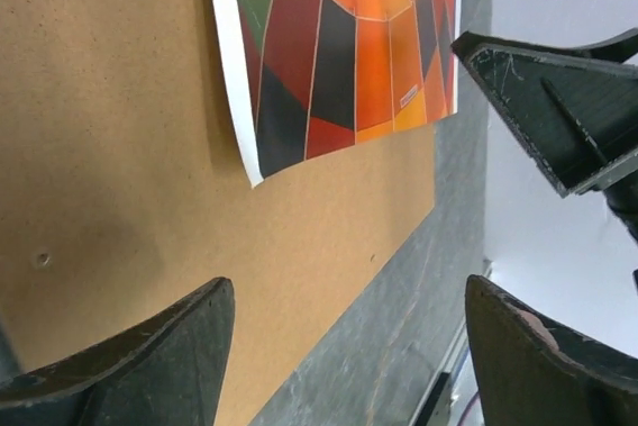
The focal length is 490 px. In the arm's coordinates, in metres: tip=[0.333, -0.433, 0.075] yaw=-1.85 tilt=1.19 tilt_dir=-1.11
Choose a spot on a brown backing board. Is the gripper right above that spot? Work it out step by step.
Brown backing board: pixel (46, 57)
Spot straight below the gripper: (208, 264)
Error right in the image ≈ -0.052 m
Error up in the image ≈ 0.065 m
Image right, in the arm's axes = (cos(yaw), sin(yaw)) = (cos(-1.85), sin(-1.85)) = (-0.276, -0.961)
Image up, in the arm's axes = (-sin(yaw), cos(yaw)) = (0.961, -0.276)
Move = error right × image right + error up × image up = -0.052 × (-0.276, -0.961) + 0.065 × (0.961, -0.276) = (0.077, 0.032) m
Goal = tip + move = (0.333, -0.433) + (0.077, 0.032) = (0.410, -0.401) m
Length of the move = √(0.077² + 0.032²) = 0.083 m
Lined up (within 0.02 m)? 0.083 ≥ 0.02, so no
